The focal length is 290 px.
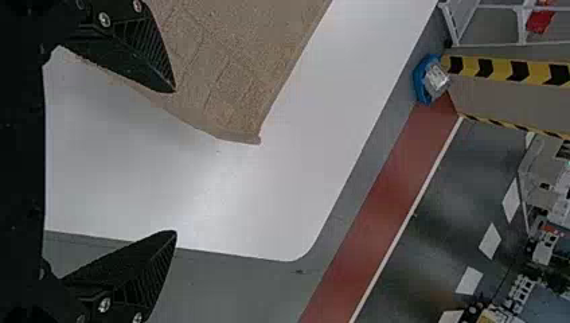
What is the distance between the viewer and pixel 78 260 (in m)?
0.960

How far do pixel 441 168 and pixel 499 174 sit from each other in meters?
2.483

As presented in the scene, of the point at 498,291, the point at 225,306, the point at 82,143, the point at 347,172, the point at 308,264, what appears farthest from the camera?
the point at 498,291

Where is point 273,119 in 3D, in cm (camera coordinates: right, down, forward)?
(-1.7, -4.4, 31.2)

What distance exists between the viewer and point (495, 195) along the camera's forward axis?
16.068ft

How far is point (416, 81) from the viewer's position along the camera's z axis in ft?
6.388

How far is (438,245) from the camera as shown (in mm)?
3733

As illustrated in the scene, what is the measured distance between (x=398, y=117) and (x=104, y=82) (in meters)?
2.027

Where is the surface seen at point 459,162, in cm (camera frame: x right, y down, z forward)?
(183.3, 2.0, 313.5)

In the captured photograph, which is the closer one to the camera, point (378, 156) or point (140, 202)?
point (140, 202)

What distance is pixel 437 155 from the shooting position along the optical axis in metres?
2.694

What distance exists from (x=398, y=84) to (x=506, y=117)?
1.073 meters

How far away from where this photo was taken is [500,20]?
1.910 meters

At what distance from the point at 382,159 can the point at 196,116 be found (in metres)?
1.952

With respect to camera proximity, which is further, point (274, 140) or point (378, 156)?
point (378, 156)

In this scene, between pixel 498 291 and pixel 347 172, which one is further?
pixel 498 291

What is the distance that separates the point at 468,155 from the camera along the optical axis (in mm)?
3266

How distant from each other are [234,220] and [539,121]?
2589 mm

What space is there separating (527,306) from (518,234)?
4262 mm

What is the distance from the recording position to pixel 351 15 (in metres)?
0.335

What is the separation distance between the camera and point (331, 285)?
7.239 ft

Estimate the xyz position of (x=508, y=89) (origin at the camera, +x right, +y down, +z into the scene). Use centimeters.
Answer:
(146.4, -47.2, 193.0)

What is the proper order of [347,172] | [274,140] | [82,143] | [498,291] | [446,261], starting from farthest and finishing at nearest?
[498,291] → [446,261] → [347,172] → [274,140] → [82,143]
